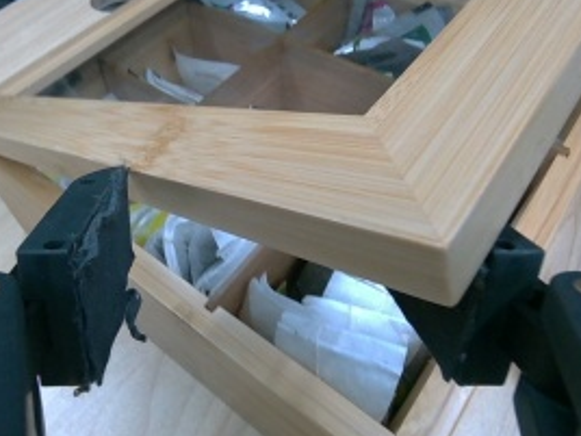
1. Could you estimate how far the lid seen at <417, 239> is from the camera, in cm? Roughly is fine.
7 centimetres
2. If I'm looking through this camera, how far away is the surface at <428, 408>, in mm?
144 millimetres
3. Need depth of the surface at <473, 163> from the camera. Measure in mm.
82 millimetres
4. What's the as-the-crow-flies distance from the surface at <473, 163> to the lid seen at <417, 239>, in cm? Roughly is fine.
2 centimetres
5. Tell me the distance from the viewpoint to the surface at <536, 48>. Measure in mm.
102 millimetres
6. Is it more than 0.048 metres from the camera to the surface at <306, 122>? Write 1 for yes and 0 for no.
1
